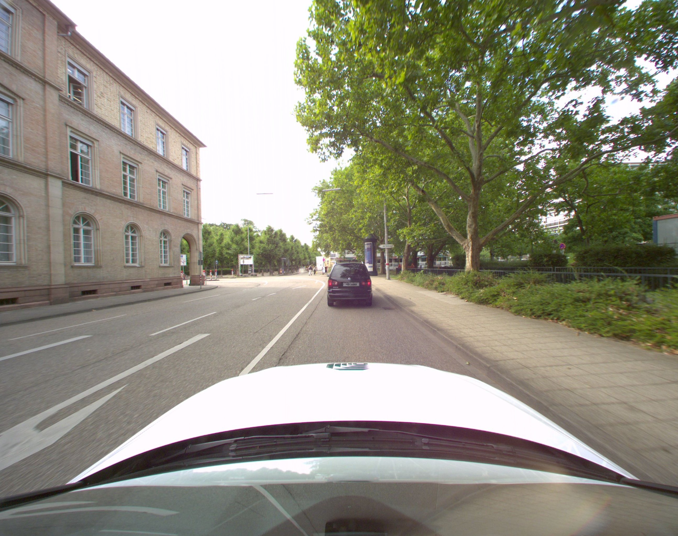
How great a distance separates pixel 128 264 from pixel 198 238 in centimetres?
805

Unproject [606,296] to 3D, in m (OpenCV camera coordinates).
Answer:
(5.22, 0.59, 5.03)

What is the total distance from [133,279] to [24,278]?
588 cm

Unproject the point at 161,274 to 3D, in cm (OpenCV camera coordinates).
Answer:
(-1369, 58, 1906)

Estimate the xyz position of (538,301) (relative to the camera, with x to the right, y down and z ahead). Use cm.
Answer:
(467, 82, 608)

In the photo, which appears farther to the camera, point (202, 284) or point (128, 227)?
point (202, 284)

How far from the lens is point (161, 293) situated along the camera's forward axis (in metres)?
17.1

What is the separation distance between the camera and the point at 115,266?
15218 millimetres

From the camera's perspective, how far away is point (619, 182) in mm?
11538

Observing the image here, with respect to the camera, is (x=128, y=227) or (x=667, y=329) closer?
(x=667, y=329)

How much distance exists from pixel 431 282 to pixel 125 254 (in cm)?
1872

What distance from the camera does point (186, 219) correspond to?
22143 millimetres

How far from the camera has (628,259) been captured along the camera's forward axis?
10.4m

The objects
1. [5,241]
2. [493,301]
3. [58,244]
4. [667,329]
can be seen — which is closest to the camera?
[667,329]

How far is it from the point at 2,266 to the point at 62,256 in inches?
84.9

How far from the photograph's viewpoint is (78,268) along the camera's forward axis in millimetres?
13046

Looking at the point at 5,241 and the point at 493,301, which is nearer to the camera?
the point at 493,301

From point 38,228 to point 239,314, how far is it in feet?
36.1

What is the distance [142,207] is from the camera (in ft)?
57.0

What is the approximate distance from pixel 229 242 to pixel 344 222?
3081 cm

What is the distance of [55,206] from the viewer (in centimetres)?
1174

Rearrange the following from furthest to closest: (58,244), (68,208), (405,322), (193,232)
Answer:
(193,232)
(68,208)
(58,244)
(405,322)

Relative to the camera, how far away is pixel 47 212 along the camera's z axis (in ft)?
37.8
